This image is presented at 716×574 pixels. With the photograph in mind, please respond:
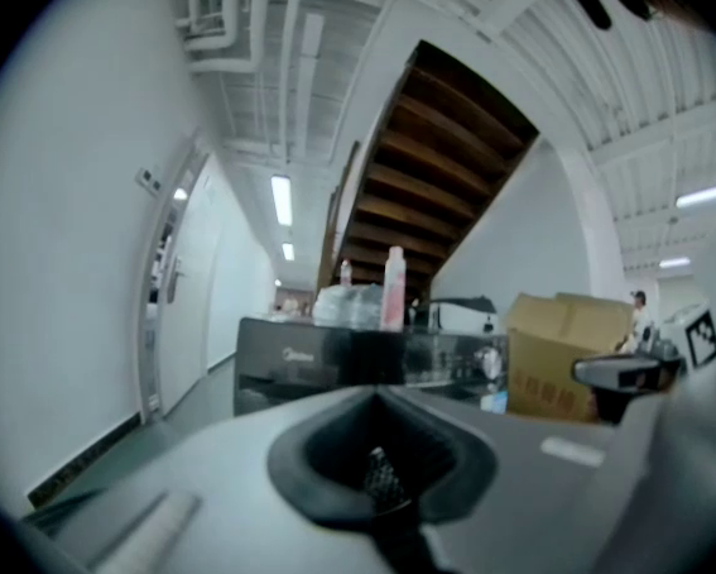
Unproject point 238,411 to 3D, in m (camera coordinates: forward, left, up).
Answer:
(0.247, 0.197, -0.198)

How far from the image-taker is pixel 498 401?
33.1 cm

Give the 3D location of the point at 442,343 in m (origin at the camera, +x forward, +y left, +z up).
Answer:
(0.320, -0.155, -0.104)

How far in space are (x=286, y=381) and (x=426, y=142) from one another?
1.706 metres

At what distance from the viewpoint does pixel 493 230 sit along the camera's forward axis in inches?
60.38

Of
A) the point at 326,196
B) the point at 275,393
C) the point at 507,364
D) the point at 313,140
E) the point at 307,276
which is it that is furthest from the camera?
the point at 307,276

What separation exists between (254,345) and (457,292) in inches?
82.53

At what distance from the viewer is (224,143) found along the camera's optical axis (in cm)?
136.1

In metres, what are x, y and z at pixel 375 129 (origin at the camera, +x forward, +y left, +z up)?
(1.137, -0.107, 1.129)

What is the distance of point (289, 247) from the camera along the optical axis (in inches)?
152.39

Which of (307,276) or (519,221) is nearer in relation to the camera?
(519,221)

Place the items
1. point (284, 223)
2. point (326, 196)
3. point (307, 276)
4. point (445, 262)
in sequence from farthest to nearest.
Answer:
point (307, 276) → point (284, 223) → point (326, 196) → point (445, 262)

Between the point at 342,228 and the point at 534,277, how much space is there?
1.702 metres

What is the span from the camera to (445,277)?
2.148m

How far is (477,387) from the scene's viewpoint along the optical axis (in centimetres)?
32.1

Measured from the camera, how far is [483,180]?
4.651 ft

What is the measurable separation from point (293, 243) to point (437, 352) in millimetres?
4127

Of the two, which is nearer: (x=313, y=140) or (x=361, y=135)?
(x=361, y=135)

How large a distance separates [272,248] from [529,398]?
442.4 centimetres

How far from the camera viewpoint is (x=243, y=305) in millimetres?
2846

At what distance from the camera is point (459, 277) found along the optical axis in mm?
1934

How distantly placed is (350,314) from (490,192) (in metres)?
1.683

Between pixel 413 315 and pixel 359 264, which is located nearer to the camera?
pixel 413 315
